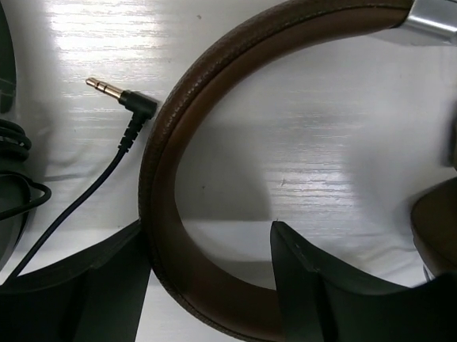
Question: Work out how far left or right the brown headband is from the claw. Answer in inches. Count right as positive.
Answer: 0.6

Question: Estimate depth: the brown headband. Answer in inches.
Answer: 5.9

